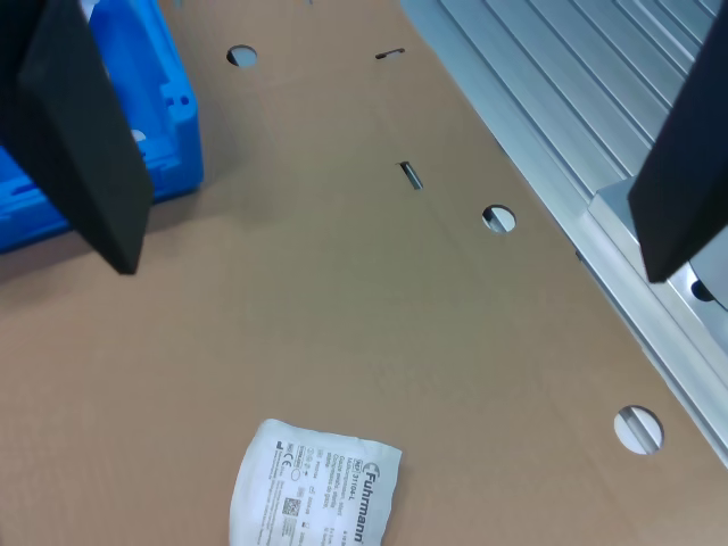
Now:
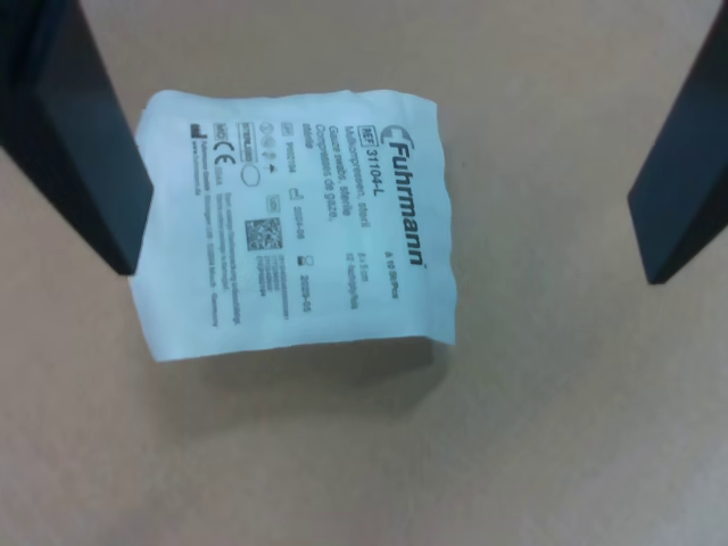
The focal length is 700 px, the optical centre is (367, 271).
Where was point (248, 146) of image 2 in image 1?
[299, 458]
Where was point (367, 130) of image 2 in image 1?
[358, 462]
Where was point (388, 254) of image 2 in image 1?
[345, 532]
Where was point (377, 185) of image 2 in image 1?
[351, 495]
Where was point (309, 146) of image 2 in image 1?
[327, 465]
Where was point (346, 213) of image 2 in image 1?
[332, 506]
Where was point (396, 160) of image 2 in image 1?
[366, 483]
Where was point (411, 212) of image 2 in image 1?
[364, 512]
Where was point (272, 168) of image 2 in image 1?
[306, 473]
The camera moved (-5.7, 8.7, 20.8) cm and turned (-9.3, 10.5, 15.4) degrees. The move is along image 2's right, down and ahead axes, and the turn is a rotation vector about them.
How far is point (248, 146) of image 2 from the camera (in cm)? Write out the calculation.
In image 1: (299, 458)
Lens distortion: small
Corrected for the turn = (299, 458) rotated by (9.3, -10.5, -15.4) degrees = (209, 373)
Disparity in y = 373 - 146 = 227 px
Pixels from centre = 373 - 271 = 102 px
Depth = (focal length × move down - pixels from centre × move ahead) / disparity = (700 × 8.7 - 102 × 20.8) / 227 = (6090 - 2121.6) / 227 = 3968.4 / 227 = 17.5 cm
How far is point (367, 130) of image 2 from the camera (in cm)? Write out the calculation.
In image 1: (358, 462)
Lens distortion: small
Corrected for the turn = (358, 462) rotated by (9.3, -10.5, -15.4) degrees = (267, 359)
Disparity in y = 359 - 130 = 229 px
Pixels from centre = 359 - 271 = 88 px
Depth = (focal length × move down - pixels from centre × move ahead) / disparity = (700 × 8.7 - 88 × 20.8) / 229 = (6090 - 1830.4) / 229 = 4259.6 / 229 = 18.6 cm
